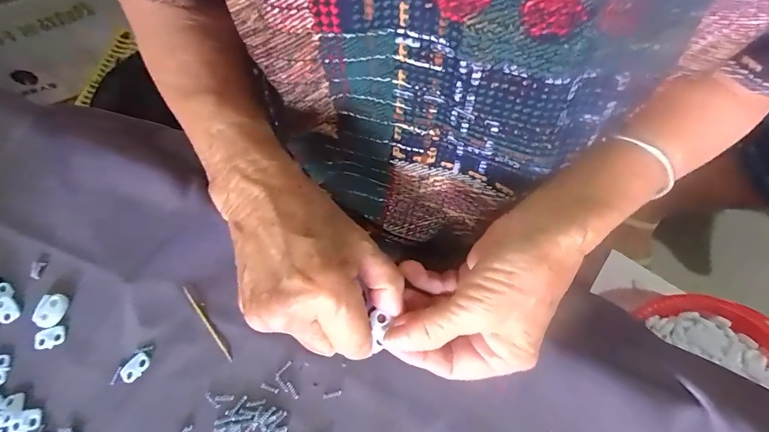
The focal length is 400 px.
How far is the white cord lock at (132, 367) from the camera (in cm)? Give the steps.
Endpoints: (122, 380), (148, 356)
Physical size ≈ 2.3 cm
Size in the image = √((148 − 122)² + (380 − 356)²) = 35 px
Depth = focal length × physical size / size in the image = 400 × 2.3 / 35 = 26.3 cm
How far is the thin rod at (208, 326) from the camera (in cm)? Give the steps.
Endpoints: (184, 286), (232, 360)
Physical size ≈ 5.9 cm
Size in the image = √((232 − 184)² + (360 − 286)²) = 88 px
Depth = focal length × physical size / size in the image = 400 × 5.9 / 88 = 26.8 cm
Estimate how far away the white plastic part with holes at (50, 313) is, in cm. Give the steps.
Endpoints: (61, 294), (39, 327)
Physical size ≈ 2.7 cm
Size in the image = √((61 − 39)² + (327 − 294)²) = 40 px
Depth = focal length × physical size / size in the image = 400 × 2.7 / 40 = 27.0 cm
